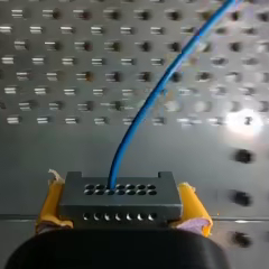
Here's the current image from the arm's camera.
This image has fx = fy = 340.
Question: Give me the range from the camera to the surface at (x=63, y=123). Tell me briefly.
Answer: About 0.231 meters from the camera.

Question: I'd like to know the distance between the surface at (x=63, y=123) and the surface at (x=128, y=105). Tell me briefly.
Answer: It's about 0.047 meters.

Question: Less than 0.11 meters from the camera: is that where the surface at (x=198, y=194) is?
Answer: No.

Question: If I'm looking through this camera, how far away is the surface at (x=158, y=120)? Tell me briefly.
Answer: That's 0.235 meters.

